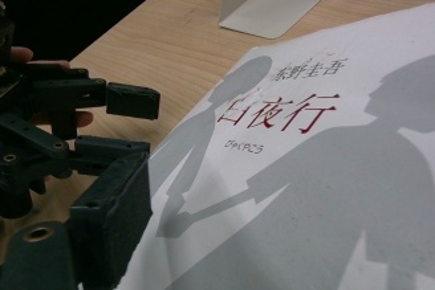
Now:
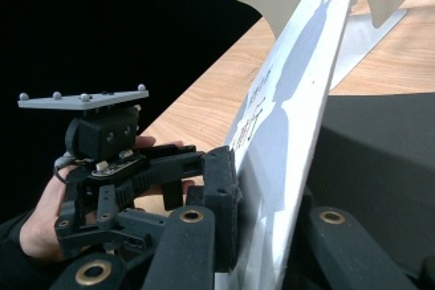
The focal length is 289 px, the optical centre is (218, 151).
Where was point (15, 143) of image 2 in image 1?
out of view
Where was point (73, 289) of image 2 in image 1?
on the gripper
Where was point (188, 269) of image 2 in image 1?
on the gripper
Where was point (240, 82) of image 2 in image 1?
[176, 23]
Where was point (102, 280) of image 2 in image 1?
on the gripper
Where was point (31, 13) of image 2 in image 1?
out of view
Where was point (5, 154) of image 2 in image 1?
out of view
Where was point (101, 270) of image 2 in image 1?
on the gripper
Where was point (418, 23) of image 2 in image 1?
out of view
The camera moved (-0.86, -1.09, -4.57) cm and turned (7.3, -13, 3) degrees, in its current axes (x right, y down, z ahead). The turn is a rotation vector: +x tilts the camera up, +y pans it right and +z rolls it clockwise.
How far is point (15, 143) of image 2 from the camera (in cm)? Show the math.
In image 1: out of view, so can't triangulate
Estimated depth ~ 77.2 cm
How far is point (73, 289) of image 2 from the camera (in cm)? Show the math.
In image 1: it moves with the camera, so can't triangulate
Estimated depth ~ 5.0 cm
